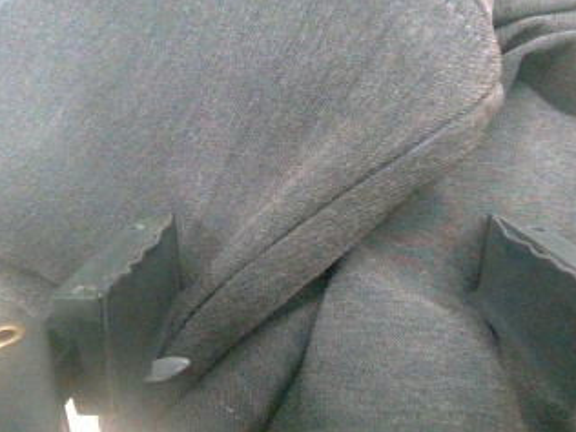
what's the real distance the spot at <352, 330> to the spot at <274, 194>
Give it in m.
0.035 meters

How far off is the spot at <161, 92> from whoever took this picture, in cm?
10.9 centimeters

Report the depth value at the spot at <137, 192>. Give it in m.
0.103 meters

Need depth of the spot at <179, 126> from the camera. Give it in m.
0.105 meters

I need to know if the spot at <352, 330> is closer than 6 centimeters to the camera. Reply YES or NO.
NO

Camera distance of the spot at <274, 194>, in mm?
93 millimeters

